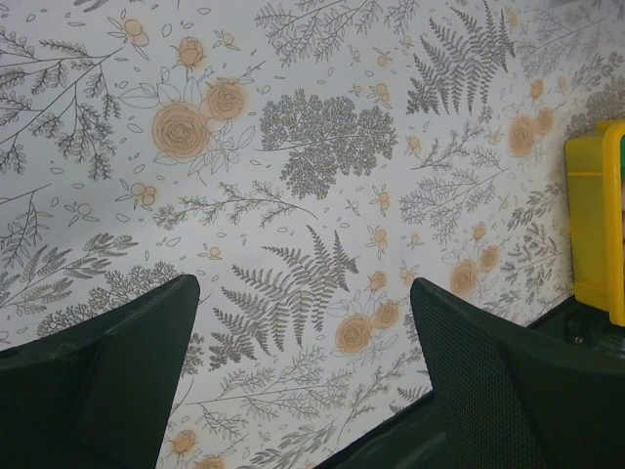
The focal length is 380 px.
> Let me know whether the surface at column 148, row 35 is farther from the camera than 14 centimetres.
yes
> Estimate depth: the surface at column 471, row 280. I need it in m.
0.428 metres
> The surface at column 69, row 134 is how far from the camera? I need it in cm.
24.7 centimetres
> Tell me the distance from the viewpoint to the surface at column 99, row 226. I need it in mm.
263 millimetres
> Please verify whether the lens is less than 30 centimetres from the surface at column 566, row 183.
no
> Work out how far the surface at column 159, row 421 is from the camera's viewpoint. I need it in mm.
114 millimetres
